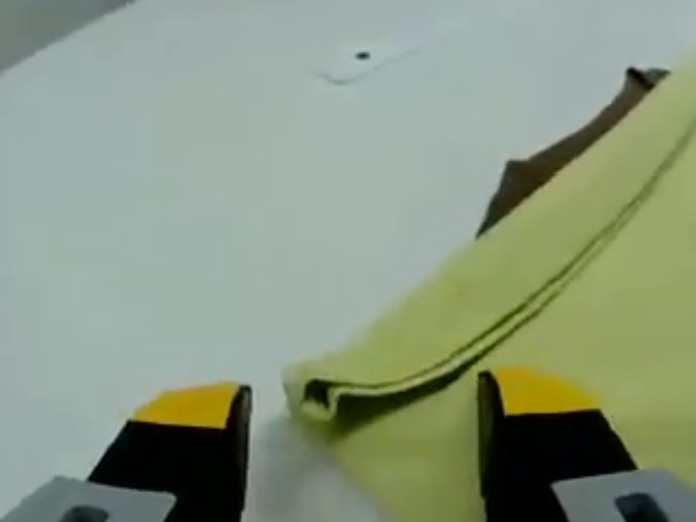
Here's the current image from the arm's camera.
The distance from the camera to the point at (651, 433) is 10.2 cm.
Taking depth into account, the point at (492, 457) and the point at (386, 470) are 4.5 cm apart.
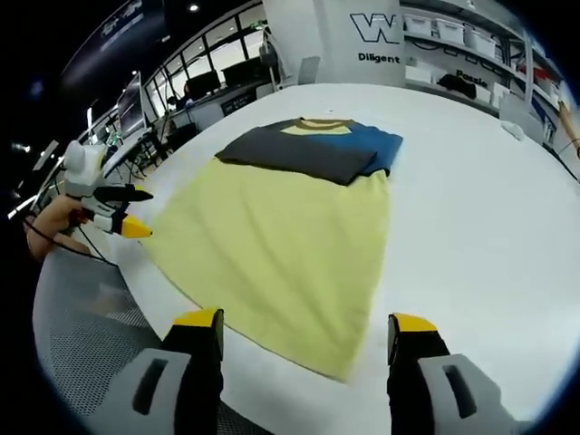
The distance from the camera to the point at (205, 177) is 32.3 cm.
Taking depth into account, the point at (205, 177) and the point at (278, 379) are 34.2 cm apart.
